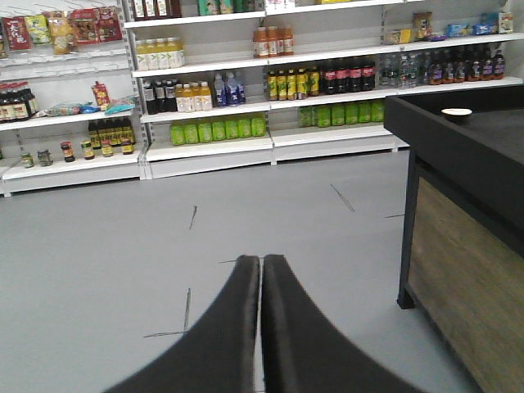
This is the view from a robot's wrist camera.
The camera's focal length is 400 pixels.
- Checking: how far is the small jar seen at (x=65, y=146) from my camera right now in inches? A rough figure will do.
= 112
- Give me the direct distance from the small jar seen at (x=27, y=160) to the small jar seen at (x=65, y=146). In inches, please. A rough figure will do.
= 12
